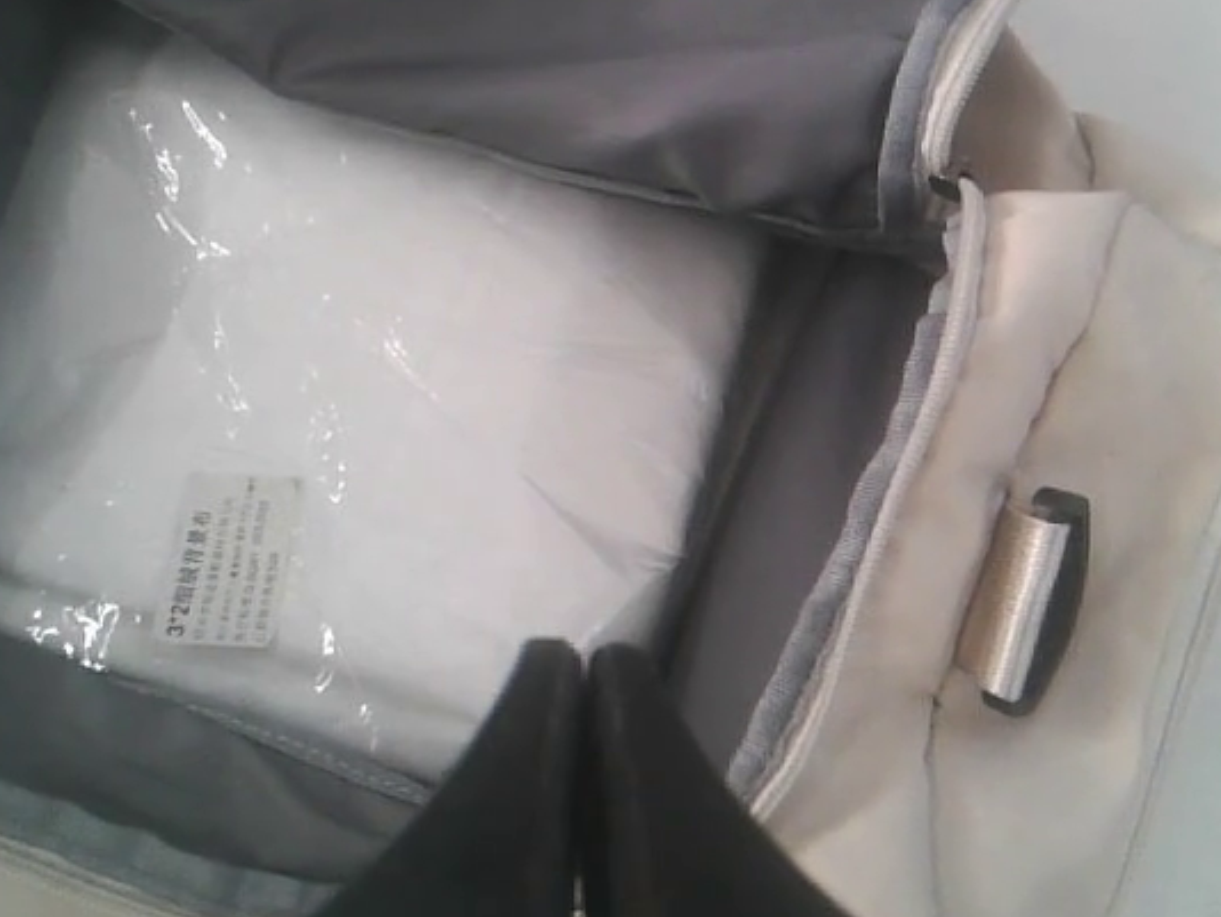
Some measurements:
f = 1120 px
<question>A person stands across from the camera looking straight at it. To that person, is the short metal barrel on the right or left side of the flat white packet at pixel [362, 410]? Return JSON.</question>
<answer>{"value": "left"}</answer>
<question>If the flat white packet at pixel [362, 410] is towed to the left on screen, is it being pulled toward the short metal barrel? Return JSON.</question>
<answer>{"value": "no"}</answer>
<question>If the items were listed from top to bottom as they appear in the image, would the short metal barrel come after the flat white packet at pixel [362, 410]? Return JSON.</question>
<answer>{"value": "yes"}</answer>
